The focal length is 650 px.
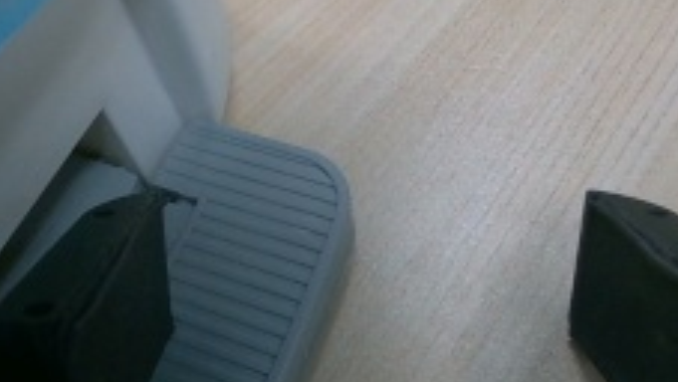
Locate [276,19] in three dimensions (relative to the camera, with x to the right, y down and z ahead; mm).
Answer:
(-16, -43, 160)

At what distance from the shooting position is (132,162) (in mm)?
109

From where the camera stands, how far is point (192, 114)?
132mm

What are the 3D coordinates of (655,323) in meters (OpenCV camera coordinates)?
(0.037, 0.015, 0.076)

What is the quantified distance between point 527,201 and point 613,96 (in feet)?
0.104

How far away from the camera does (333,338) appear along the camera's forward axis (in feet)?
0.378

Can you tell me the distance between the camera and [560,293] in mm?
115

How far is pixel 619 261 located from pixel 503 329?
0.034 m

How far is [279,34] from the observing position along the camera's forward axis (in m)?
0.158

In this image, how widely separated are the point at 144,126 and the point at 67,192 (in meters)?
0.017

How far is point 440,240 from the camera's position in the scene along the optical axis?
12.3 cm

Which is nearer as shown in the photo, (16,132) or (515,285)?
(16,132)

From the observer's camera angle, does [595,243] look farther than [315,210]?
No

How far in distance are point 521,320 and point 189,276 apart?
0.059 metres

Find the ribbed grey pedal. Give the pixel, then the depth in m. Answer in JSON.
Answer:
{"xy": [249, 282], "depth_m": 0.113}

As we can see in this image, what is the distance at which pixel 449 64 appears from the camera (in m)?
0.146

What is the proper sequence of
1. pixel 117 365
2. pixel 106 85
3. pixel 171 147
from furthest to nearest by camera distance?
pixel 171 147 > pixel 106 85 > pixel 117 365

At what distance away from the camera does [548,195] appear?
4.93 inches
